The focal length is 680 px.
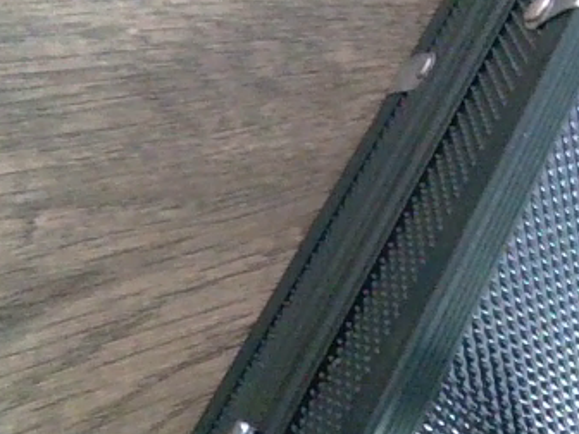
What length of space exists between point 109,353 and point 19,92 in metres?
0.053

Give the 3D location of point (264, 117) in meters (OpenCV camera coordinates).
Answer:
(-0.005, -0.022, 0.152)

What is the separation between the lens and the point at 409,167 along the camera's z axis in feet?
0.382

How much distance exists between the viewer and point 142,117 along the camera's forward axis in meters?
0.142

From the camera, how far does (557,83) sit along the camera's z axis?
0.103 metres

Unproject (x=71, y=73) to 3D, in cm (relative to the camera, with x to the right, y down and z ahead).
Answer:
(-4.3, -2.8, 13.7)

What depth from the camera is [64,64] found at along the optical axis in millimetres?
137

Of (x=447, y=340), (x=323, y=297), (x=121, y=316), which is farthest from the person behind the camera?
(x=121, y=316)

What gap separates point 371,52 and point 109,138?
0.065m

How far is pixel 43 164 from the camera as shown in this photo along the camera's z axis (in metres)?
0.134

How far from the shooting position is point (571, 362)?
4.06 inches

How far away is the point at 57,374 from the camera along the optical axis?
5.23 inches

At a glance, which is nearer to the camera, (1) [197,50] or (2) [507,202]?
(2) [507,202]

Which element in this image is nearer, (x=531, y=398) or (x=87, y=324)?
(x=531, y=398)

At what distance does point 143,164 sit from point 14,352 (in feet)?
0.144

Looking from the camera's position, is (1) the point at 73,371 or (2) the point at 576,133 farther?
(1) the point at 73,371

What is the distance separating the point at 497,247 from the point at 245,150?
0.068 m

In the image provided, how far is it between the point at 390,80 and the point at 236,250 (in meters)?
0.057

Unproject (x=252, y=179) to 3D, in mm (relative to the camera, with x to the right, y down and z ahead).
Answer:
(-8, -8, 150)

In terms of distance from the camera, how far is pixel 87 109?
0.452 ft

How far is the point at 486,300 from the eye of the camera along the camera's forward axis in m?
0.099

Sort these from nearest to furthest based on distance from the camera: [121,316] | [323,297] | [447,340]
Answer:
[447,340]
[323,297]
[121,316]

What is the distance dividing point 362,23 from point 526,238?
8.0 centimetres
